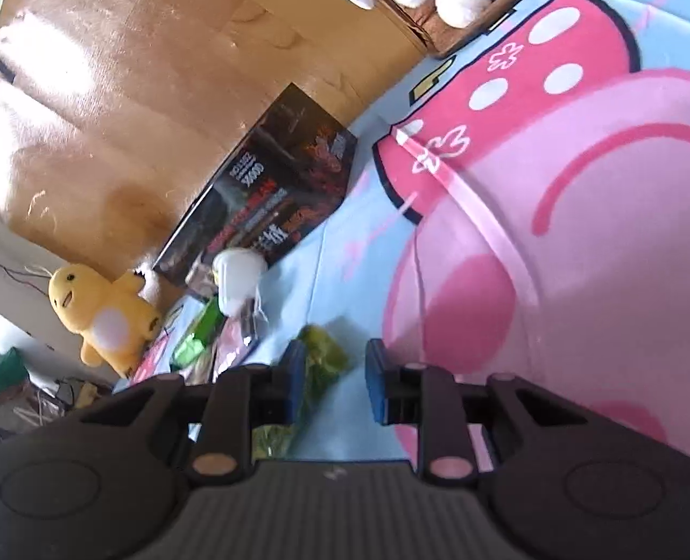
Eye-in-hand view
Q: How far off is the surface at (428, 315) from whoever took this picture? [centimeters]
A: 15.8 cm.
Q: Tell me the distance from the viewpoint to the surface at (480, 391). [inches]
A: 3.5 in.
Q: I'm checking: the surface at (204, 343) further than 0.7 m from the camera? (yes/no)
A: No.
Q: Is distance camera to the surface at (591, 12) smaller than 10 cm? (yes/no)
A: No.
